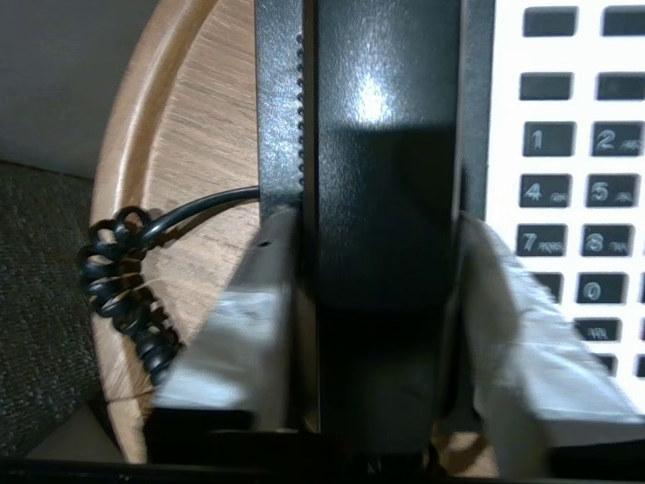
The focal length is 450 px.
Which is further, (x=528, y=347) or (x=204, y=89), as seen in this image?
(x=204, y=89)

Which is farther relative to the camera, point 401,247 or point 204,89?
point 204,89

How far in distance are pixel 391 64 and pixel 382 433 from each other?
0.07 meters

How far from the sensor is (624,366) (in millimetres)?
140

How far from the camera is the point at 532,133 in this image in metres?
0.13

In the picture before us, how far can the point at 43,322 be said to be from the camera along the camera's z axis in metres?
0.39

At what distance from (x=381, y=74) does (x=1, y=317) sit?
390 mm

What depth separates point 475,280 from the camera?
0.09m

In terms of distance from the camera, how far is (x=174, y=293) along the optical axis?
18.6cm

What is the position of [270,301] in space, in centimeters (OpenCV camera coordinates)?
(-0.9, 1.0, 7.6)

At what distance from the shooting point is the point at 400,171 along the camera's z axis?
3.30 inches

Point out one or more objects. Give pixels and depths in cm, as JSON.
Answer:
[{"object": "long black plastic phone handset", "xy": [385, 168], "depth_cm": 8.4}]

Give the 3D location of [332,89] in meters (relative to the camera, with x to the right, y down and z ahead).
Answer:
(0.002, -0.028, 0.082)

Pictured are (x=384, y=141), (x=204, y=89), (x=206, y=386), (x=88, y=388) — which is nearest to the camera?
(x=206, y=386)

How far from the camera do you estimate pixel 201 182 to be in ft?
0.59

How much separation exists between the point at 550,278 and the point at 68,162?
1.795ft

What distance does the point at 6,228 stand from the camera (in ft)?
1.35

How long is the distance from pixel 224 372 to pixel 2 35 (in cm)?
35.1
